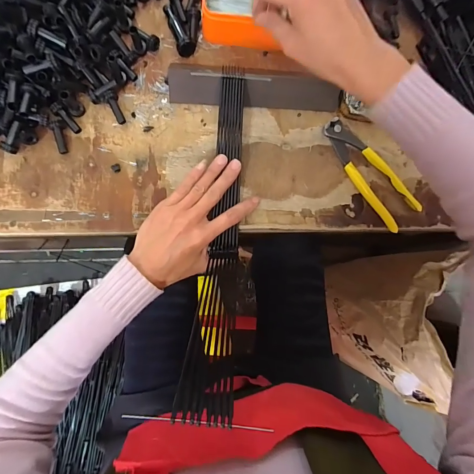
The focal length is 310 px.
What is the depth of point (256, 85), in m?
0.394
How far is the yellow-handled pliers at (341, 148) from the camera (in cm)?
41.5
